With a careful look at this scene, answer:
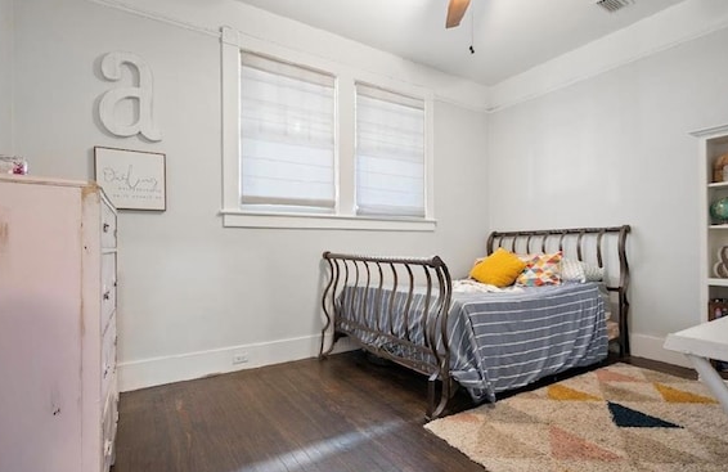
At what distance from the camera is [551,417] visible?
1766mm

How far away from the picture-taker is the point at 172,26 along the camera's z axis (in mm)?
2433

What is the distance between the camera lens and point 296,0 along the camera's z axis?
103 inches

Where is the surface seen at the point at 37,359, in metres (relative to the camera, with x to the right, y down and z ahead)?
(-0.78, 0.30, 0.88)

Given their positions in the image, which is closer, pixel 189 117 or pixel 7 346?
pixel 7 346

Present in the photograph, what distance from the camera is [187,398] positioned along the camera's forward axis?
2.09 metres

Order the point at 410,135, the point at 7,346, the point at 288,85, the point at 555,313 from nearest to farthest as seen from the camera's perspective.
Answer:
the point at 7,346, the point at 555,313, the point at 288,85, the point at 410,135

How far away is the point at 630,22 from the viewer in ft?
9.32

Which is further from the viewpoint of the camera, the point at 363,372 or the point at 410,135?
the point at 410,135

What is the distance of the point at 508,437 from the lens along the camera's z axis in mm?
1577

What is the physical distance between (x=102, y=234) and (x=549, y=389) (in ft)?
7.68

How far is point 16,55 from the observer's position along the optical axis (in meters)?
2.02

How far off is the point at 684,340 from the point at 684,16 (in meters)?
2.95

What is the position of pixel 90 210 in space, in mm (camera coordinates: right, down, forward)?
(-706, -65, 957)

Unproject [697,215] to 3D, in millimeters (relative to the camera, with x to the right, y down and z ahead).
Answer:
(2338, -142, 2490)

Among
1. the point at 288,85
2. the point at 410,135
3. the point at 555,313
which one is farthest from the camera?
the point at 410,135

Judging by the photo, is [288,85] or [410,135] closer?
[288,85]

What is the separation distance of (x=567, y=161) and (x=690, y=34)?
3.76 feet

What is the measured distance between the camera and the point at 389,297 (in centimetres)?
232

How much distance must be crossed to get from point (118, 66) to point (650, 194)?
3787 millimetres

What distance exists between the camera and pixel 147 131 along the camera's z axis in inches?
91.1

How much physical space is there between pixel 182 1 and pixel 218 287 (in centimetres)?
190

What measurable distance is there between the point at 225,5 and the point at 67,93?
117 centimetres
